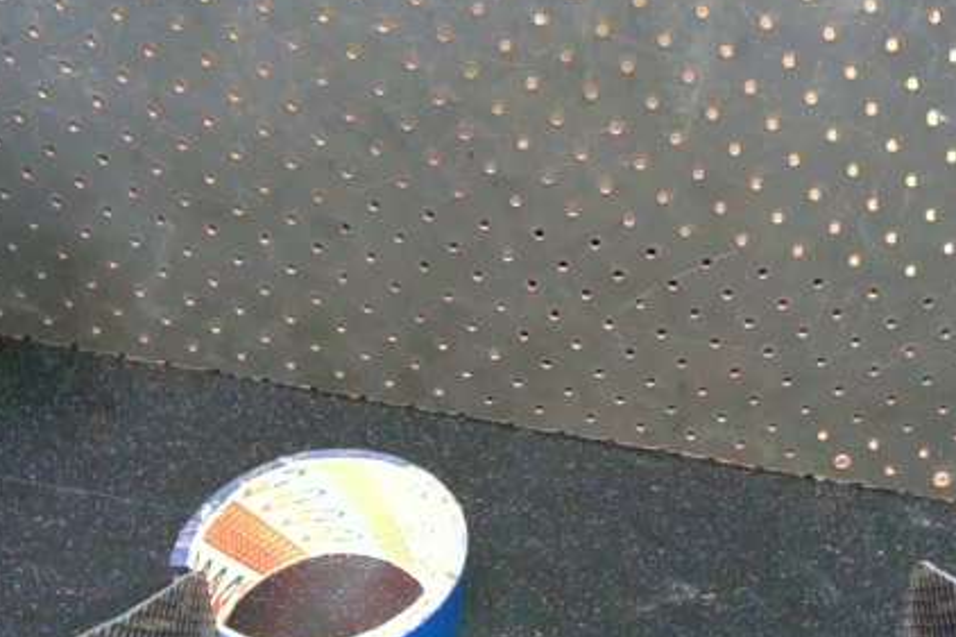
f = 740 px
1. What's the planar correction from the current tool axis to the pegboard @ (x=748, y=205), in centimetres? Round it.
8 centimetres to the right, 2 centimetres down
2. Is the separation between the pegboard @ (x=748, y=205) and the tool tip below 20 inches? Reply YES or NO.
YES
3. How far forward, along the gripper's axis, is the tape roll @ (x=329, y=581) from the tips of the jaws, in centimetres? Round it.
13 centimetres
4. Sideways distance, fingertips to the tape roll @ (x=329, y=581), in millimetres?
91 millimetres to the left
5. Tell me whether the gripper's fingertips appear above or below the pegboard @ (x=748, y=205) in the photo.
below
